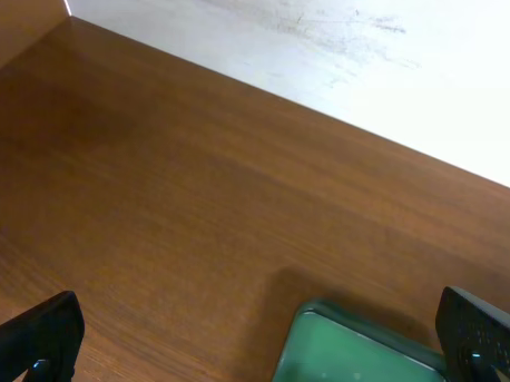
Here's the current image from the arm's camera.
Operator: By how much should the gripper move forward to bring its tips level with the green tray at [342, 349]? Reply in plain English.
Robot: 20.0 centimeters more.
Operator: left/right distance from the fingertips to the green tray
Reply in plain English.
Robot: Best guess: 8.6 centimeters right.
Operator: Which way in the onboard image, up or down, gets the tool pointing at the green tray? Reply in plain English.
Robot: Shift down, then it points at the green tray.
